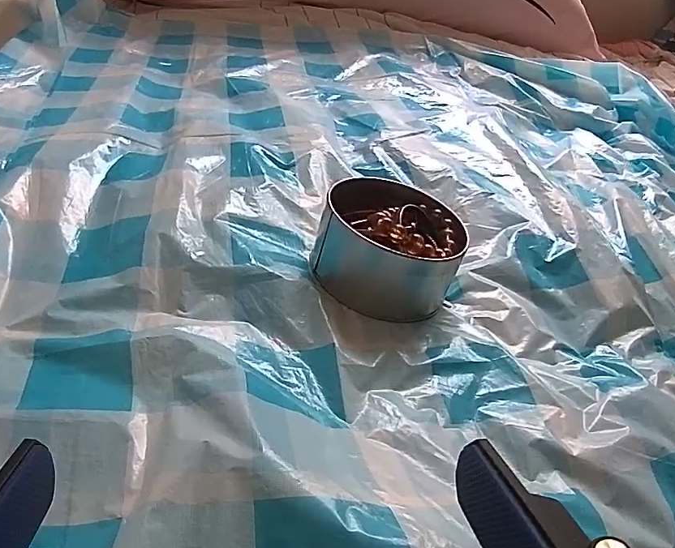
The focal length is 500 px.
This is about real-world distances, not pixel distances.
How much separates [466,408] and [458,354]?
0.131 ft

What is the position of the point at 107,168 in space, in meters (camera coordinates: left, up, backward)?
(0.183, 0.089, -0.368)

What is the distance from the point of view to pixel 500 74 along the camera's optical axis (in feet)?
2.485

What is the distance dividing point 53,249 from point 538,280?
34.8cm

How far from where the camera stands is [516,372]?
0.931ft

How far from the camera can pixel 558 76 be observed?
78.1 cm

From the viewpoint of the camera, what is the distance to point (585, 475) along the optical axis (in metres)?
0.224

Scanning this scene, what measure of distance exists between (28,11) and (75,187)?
0.436 meters

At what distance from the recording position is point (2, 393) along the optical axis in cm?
19.8

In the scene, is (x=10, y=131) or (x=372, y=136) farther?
(x=372, y=136)

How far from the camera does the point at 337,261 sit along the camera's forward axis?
309 millimetres

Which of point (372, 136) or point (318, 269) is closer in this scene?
point (318, 269)

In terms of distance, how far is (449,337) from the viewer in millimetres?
303

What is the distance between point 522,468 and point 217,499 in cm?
15.3

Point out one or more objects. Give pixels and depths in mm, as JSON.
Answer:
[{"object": "crinkled blue-and-white checked plastic sheet", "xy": [110, 230], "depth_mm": 315}, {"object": "round metal tin", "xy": [387, 252], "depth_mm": 288}]

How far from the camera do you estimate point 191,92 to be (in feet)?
1.829

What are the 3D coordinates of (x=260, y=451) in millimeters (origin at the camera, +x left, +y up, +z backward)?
(29, -69, -186)

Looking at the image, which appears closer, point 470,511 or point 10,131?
point 470,511
